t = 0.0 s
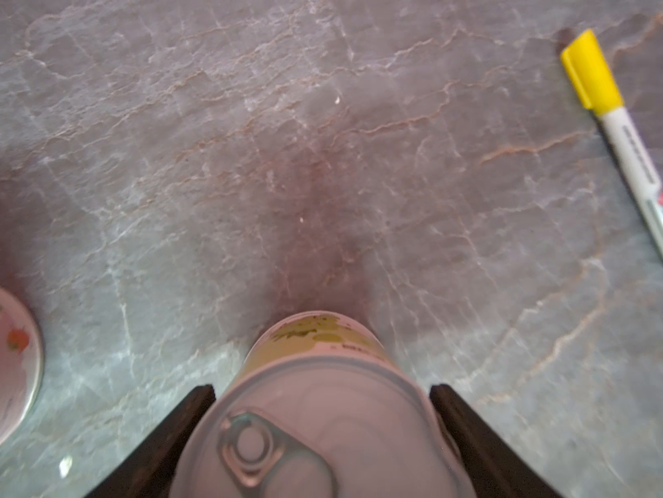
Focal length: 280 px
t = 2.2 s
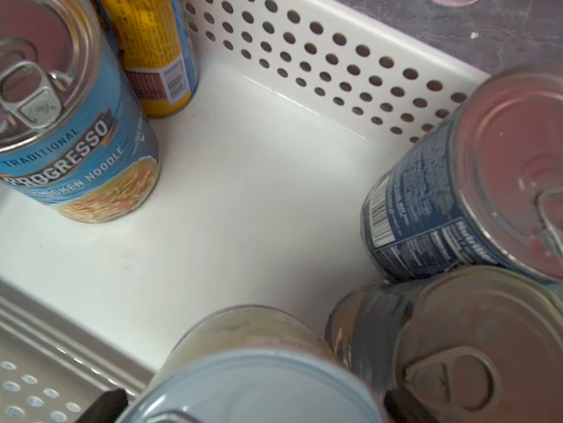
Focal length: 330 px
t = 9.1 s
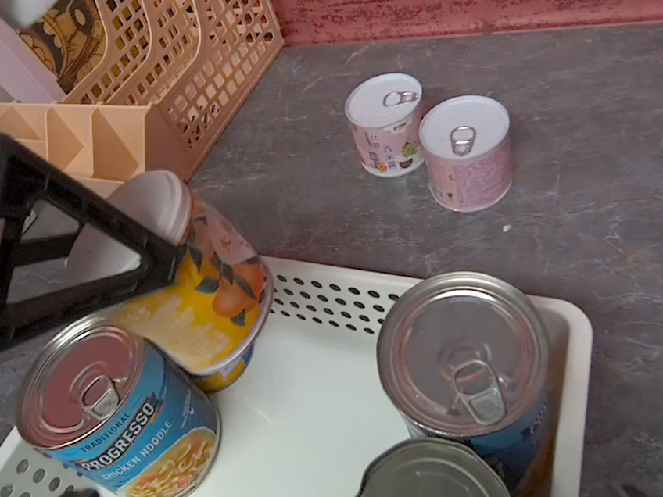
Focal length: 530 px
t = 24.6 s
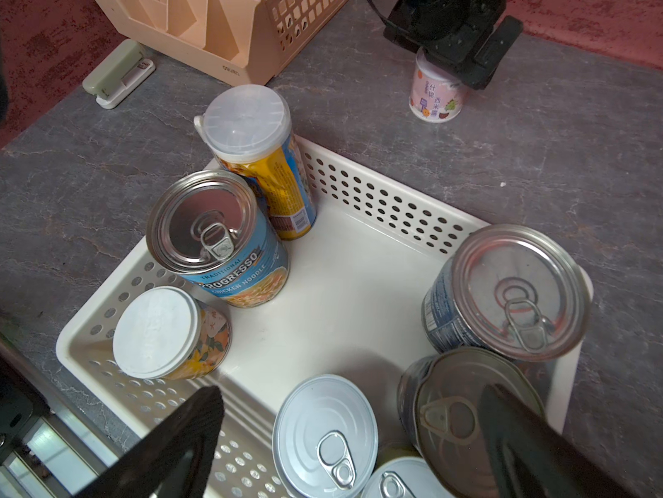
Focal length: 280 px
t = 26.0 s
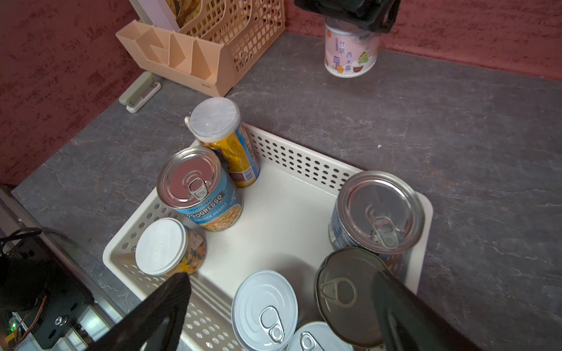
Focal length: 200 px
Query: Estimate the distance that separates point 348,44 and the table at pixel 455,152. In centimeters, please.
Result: 26.7 centimeters
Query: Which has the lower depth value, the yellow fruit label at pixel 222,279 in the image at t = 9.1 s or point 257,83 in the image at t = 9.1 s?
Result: the yellow fruit label at pixel 222,279 in the image at t = 9.1 s
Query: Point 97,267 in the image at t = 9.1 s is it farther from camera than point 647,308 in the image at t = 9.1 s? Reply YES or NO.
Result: NO
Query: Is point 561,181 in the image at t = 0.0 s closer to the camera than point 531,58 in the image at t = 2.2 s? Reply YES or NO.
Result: YES
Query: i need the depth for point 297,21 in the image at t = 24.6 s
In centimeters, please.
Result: 43.1 centimeters
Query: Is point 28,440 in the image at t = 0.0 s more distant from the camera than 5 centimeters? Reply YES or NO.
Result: YES
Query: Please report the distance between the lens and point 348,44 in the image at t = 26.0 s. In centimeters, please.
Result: 27.6 centimeters
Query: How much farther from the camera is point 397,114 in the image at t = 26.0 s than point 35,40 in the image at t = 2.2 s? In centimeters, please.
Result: 27.1 centimeters
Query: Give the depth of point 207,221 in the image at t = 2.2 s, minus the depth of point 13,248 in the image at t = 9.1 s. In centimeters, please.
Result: 5.9 centimeters
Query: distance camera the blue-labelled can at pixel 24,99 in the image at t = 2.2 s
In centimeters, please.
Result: 12.5 centimeters
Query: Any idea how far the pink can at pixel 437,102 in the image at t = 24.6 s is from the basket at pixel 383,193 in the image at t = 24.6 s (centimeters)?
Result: 17.5 centimeters
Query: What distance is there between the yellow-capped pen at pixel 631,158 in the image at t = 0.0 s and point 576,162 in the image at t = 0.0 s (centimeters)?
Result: 2.4 centimeters
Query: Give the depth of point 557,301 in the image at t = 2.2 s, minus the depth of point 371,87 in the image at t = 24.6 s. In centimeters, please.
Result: -28.3 centimeters
